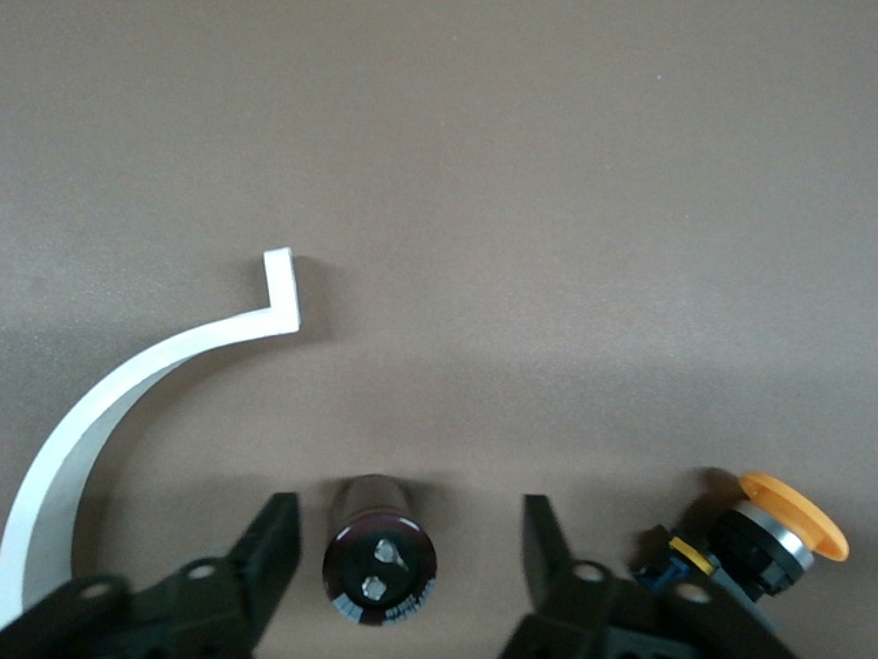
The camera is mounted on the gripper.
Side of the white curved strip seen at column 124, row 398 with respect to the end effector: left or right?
left
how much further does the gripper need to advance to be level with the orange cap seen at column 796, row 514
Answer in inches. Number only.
0.9
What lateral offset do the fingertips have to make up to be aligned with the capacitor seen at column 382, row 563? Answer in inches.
left: 0.2
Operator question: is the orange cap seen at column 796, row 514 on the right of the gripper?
yes
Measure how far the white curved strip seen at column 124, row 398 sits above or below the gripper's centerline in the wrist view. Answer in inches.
up: 1.8
